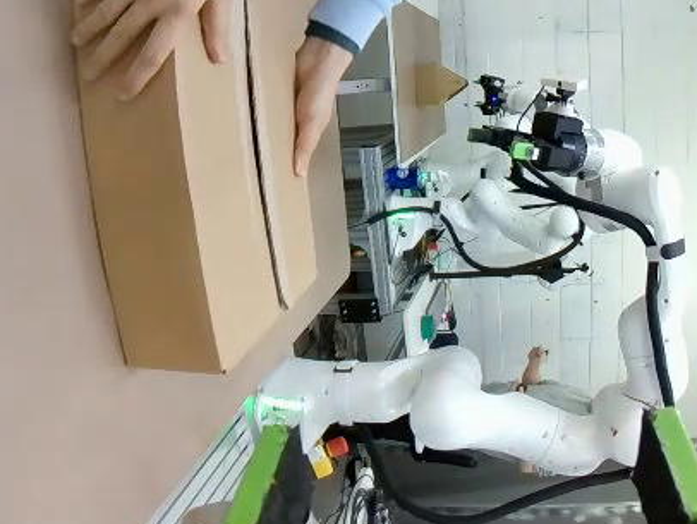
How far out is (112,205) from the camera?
0.538 m

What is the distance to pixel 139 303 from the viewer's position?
22.29 inches

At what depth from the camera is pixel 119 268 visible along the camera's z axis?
560 mm

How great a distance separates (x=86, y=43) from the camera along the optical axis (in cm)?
47.9

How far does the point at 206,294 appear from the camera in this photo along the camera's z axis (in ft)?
1.777

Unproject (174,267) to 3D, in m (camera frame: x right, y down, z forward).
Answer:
(-0.155, 0.005, 0.541)

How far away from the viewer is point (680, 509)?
101 millimetres

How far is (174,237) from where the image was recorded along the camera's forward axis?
53.1 cm

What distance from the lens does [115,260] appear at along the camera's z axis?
1.831ft

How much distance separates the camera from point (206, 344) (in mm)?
561
